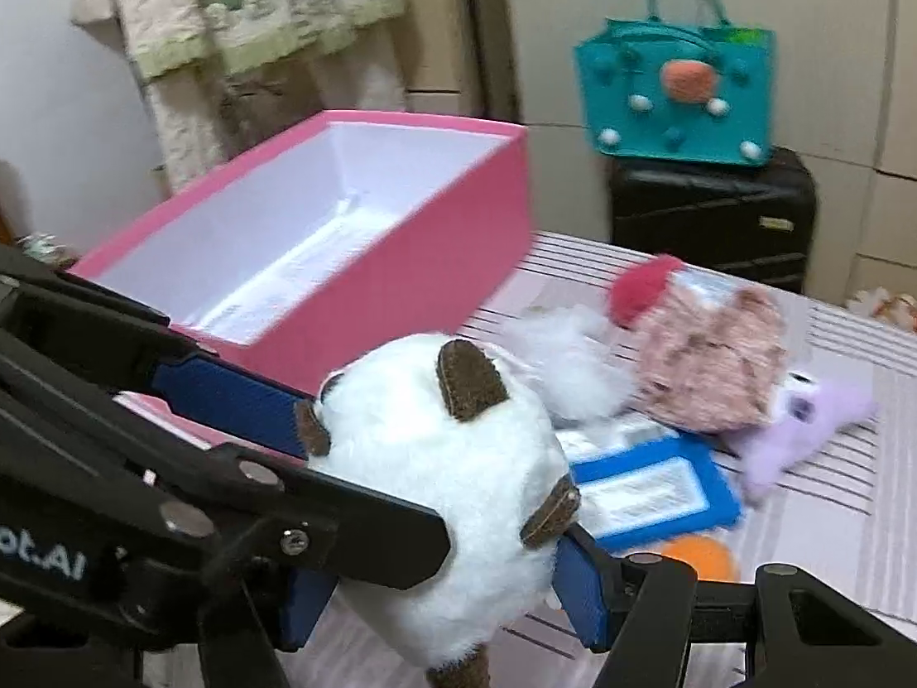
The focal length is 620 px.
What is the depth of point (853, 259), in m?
1.002
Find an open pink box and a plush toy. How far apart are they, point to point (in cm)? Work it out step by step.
Open pink box: pixel (407, 282), depth ≈ 35.9 cm
Plush toy: pixel (449, 465), depth ≈ 12.9 cm
Difference in the image plane ≈ 8.3 cm
Depth difference = 35.9 - 12.9 = 23.0 cm
Straight-line distance = √(difference in the image plane² + depth difference²) = √(8.3² + 23.0²) = 24.5 cm
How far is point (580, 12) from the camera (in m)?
0.919
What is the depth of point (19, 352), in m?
0.086
